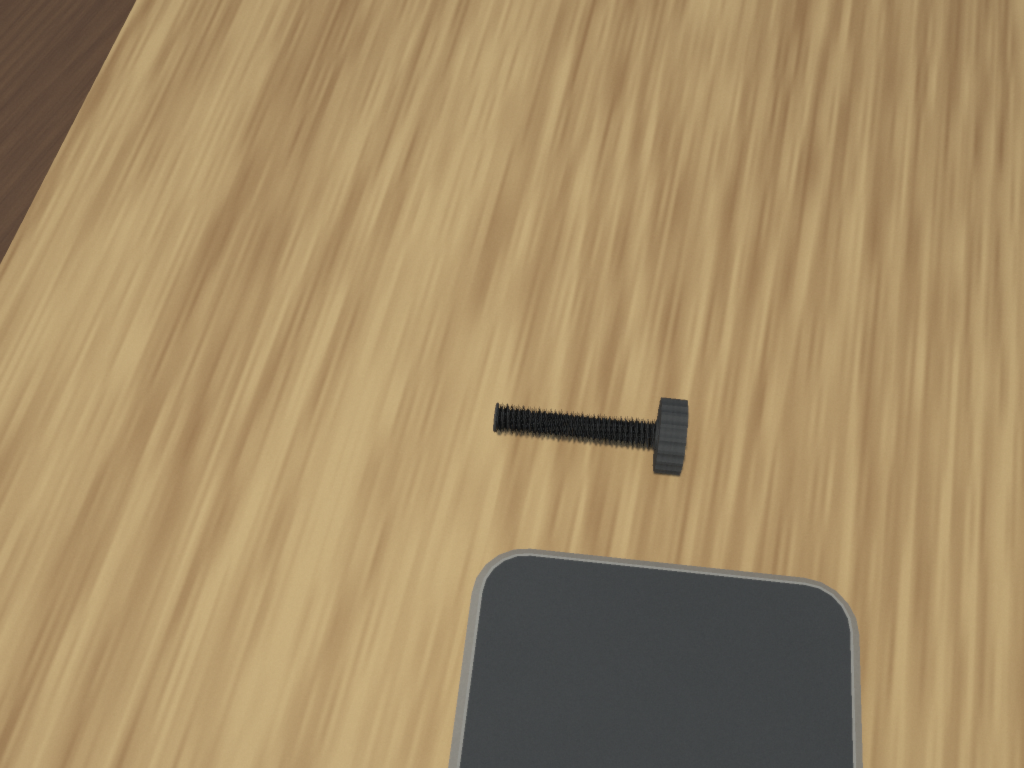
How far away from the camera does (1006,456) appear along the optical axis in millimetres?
238

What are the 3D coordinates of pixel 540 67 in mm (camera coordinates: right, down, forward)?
(7, -74, 287)

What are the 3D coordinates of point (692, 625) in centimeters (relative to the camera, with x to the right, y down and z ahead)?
(3.2, 4.2, 21.3)

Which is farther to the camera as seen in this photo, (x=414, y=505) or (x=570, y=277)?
(x=570, y=277)

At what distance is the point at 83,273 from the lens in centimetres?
25.9

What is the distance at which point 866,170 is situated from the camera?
27.2 centimetres

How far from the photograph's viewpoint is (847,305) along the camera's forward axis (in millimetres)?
255

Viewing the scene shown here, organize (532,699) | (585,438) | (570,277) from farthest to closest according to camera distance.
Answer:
(570,277)
(585,438)
(532,699)

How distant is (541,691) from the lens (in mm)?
208

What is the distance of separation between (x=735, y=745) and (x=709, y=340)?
84 mm

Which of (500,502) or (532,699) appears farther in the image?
(500,502)

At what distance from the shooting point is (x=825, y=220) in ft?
0.87

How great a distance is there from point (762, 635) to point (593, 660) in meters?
0.03

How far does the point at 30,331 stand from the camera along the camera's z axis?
252 mm

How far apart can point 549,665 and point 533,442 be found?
0.156 ft

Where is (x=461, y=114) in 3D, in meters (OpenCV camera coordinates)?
(-0.012, -0.062, 0.280)

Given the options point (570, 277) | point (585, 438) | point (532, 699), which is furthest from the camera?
point (570, 277)

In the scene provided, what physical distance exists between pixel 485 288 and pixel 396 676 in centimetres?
8.4

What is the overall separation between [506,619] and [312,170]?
0.377 feet

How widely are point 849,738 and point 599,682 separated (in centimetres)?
4.2

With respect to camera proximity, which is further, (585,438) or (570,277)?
(570,277)

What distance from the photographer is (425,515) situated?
0.762 feet

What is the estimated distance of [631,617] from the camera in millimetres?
214
